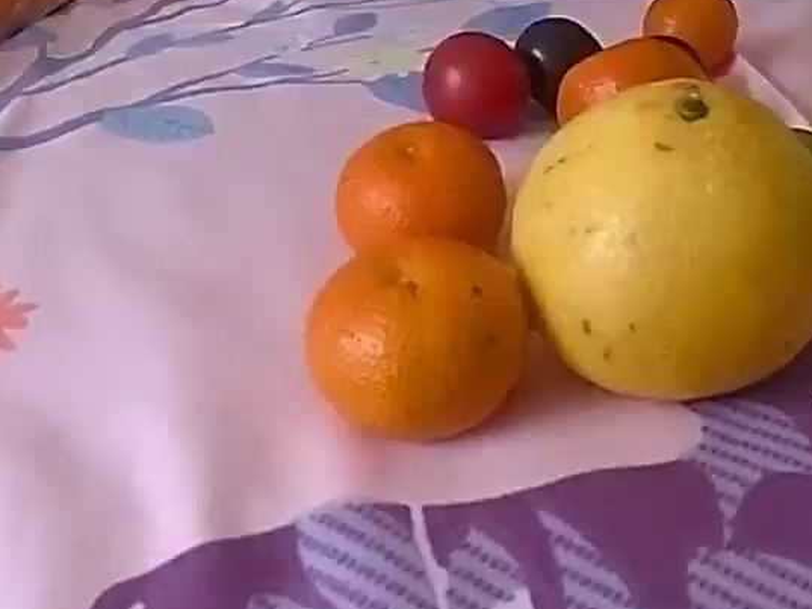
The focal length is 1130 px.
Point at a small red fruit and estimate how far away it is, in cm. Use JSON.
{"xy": [474, 83], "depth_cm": 29.4}
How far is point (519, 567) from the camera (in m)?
0.187
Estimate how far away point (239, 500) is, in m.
0.203
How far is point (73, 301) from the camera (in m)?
0.259
